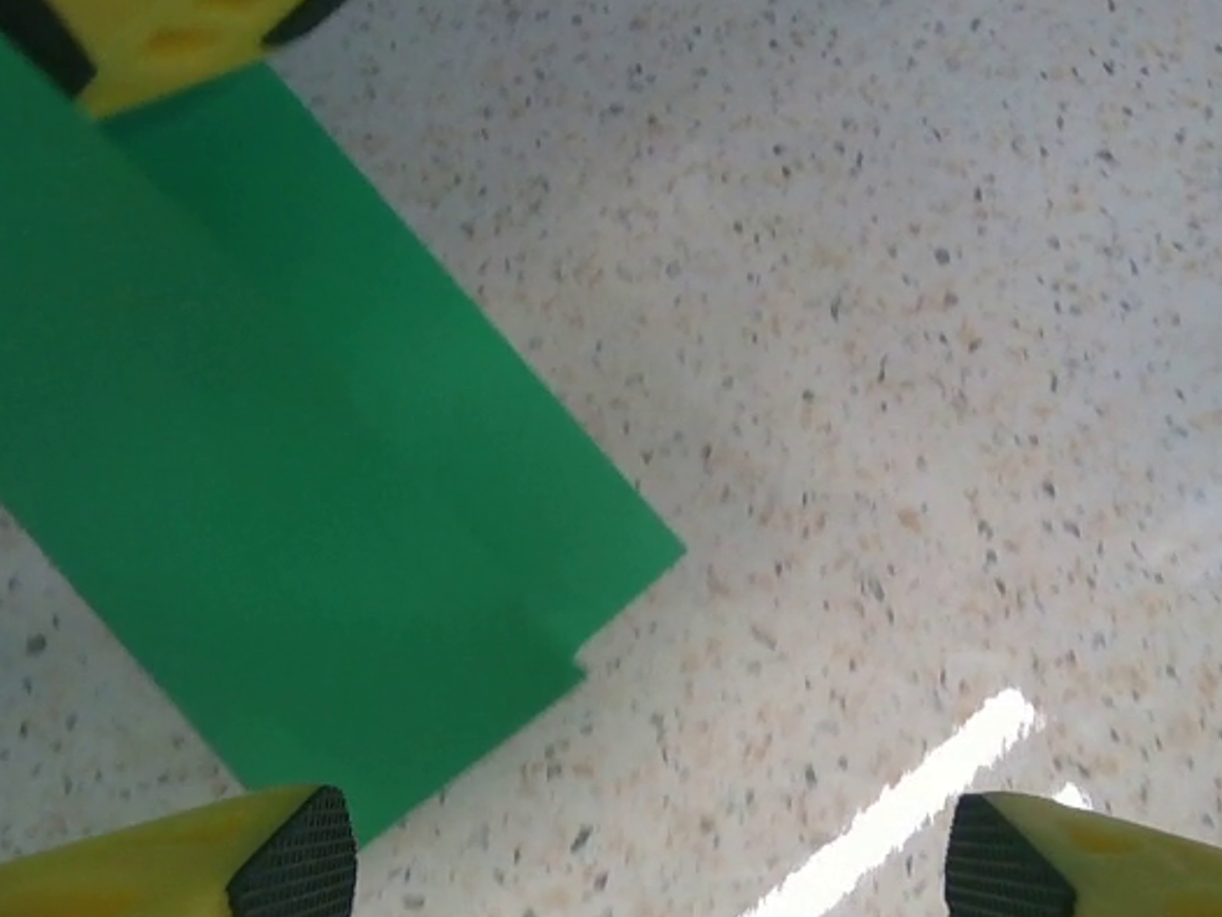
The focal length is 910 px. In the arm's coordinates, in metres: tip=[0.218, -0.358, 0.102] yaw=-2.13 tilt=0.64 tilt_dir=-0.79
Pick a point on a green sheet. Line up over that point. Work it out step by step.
Green sheet: at (175, 331)
Where the gripper would land: (577, 735)
Error right in the picture ≈ -0.060 m
Error up in the picture ≈ 0.059 m
Picture right, in the arm's axes = (cos(yaw), sin(yaw)) = (cos(-2.13), sin(-2.13)) = (-0.531, -0.848)
Picture up, in the arm's axes = (-sin(yaw), cos(yaw)) = (0.848, -0.531)
Move = error right · picture right + error up · picture up = -0.060 · (-0.531, -0.848) + 0.059 · (0.848, -0.531) = (0.082, 0.020) m
Goal = tip + move = (0.218, -0.358) + (0.082, 0.020) = (0.300, -0.338) m
Length of the move = √(0.082² + 0.020²) = 0.084 m
Already lined up (within 0.02 m)? 0.084 ≥ 0.02, so no
